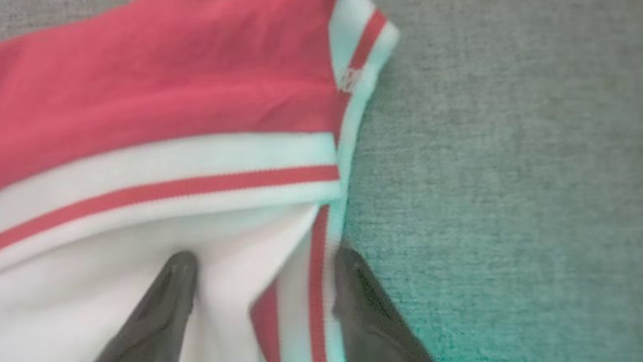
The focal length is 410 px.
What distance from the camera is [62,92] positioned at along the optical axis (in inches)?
3.63

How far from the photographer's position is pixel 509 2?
115 mm

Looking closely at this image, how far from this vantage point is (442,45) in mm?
111

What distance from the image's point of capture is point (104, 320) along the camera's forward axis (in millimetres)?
89

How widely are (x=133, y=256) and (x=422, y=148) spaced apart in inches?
2.93

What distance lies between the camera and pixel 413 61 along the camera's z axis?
0.110 meters

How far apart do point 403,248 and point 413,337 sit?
2.5cm

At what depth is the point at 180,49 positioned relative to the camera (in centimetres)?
9.3

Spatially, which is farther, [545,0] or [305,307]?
[545,0]

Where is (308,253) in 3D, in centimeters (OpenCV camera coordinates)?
(-0.3, 1.7, 9.6)

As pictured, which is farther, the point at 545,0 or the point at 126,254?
the point at 545,0

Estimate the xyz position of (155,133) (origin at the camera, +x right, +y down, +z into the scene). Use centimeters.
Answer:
(-3.7, -1.1, 9.0)

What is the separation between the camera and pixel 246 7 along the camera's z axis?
9.5cm

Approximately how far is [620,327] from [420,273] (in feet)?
0.149

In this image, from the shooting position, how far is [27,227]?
8.7cm

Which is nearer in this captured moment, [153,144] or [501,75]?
[153,144]

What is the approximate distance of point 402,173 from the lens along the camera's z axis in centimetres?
10.3

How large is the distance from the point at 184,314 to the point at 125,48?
0.062 metres

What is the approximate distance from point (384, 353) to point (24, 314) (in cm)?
8.5

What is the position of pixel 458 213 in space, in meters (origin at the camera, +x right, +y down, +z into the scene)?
(0.032, 0.008, 0.101)
